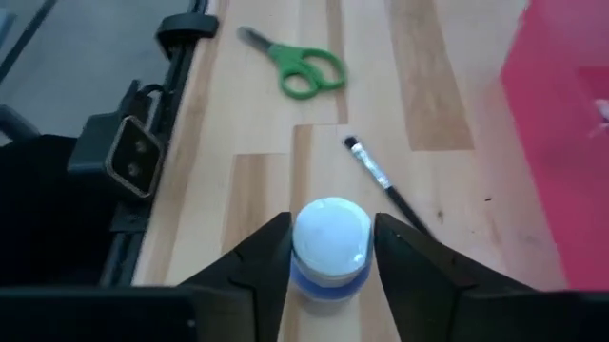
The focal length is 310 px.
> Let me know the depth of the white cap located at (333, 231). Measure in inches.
4.3
